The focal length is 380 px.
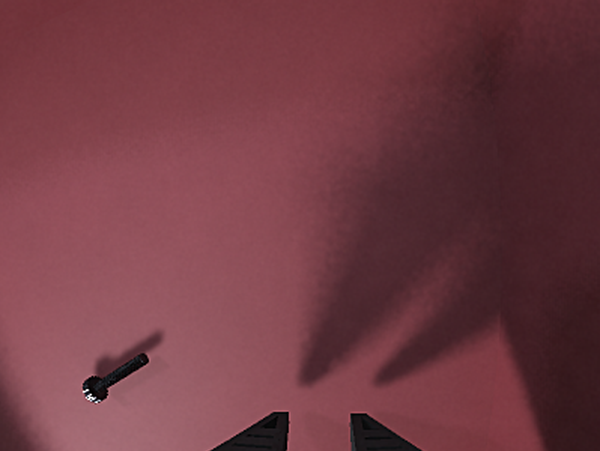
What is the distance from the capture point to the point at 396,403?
11.3 centimetres

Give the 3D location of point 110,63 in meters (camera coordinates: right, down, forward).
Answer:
(-0.056, -0.048, 0.096)

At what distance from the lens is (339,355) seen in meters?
0.110

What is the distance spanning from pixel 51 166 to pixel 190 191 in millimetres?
50

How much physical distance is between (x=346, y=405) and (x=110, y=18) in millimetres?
142

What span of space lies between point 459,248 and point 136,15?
11.5 cm

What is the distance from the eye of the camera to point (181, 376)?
0.378 ft

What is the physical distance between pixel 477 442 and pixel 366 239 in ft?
0.301

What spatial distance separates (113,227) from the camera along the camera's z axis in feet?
0.348

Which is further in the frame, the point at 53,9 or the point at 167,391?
the point at 167,391

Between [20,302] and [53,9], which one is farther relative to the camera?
[20,302]

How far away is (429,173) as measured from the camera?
9.8cm

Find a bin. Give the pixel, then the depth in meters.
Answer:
[265,202], 0.102 meters

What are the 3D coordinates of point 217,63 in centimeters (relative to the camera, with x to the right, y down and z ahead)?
(-2.2, -4.4, 9.5)

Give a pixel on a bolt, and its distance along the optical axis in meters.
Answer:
(98, 387), 0.112 meters

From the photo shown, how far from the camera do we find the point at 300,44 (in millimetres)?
93

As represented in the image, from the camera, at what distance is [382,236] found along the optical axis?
10.2 centimetres

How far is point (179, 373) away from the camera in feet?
0.378
